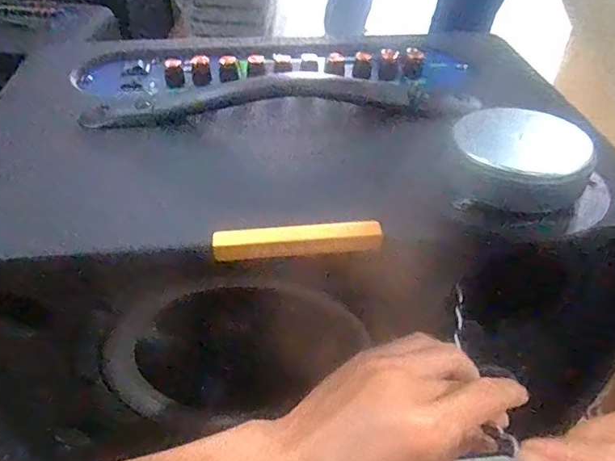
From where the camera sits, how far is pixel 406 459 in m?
0.22

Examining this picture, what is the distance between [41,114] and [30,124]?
0.116 ft

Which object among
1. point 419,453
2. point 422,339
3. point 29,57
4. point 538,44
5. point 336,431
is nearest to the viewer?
point 419,453

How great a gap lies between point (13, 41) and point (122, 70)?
0.94 metres

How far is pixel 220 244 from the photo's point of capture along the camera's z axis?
24.2cm

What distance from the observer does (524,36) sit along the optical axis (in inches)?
40.86

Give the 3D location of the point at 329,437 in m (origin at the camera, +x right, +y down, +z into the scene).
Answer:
(0.011, 0.101, 0.246)

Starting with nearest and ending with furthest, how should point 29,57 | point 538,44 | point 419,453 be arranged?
point 419,453 < point 538,44 < point 29,57

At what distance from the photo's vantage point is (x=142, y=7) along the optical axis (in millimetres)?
1423

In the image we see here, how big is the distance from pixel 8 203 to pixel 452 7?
42.90 inches

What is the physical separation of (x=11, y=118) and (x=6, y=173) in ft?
0.44

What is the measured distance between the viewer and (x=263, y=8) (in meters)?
1.43

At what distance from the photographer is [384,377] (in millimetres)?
241

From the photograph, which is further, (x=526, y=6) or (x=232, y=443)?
(x=526, y=6)

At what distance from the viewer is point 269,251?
0.25m

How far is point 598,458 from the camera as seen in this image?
0.21 meters

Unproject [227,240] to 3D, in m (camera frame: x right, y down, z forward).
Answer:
(-0.038, 0.005, 0.243)

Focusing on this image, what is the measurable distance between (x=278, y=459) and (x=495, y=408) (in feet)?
0.36

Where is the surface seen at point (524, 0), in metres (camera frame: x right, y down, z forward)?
(0.451, -0.477, 1.074)

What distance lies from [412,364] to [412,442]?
46 millimetres

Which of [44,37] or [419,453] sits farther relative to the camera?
[44,37]

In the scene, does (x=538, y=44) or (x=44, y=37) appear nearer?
(x=538, y=44)

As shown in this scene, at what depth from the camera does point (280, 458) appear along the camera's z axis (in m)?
0.25
